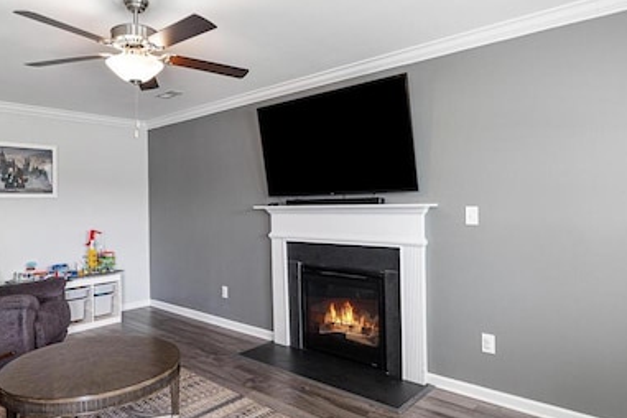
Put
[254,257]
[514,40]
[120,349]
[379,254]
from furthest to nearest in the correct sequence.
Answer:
[254,257]
[379,254]
[514,40]
[120,349]

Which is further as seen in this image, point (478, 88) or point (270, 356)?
point (270, 356)

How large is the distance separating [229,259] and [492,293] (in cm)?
253

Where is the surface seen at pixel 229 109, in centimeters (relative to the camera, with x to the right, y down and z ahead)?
(-89, -103, 454)

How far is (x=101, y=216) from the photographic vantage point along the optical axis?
5.05 m

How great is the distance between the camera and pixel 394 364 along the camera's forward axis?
3.42 metres

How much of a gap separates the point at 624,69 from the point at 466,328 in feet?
5.79

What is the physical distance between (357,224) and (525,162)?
1.21m

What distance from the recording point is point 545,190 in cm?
287

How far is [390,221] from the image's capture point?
11.2ft

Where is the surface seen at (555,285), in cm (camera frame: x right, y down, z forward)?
(140, 45, 286)

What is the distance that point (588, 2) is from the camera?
2.63m

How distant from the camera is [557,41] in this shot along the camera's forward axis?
2805 mm

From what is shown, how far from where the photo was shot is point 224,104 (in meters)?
4.51

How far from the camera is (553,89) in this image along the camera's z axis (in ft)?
9.27

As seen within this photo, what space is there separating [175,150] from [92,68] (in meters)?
1.91

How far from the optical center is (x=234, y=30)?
2735 mm

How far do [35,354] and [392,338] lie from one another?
2.39m

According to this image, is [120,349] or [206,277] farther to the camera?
[206,277]

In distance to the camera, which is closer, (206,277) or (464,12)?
(464,12)

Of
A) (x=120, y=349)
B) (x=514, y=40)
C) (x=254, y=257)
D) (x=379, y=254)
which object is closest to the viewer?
(x=120, y=349)

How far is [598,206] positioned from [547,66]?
0.86 metres

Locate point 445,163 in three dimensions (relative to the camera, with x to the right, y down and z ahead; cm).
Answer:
(88, -32, 323)
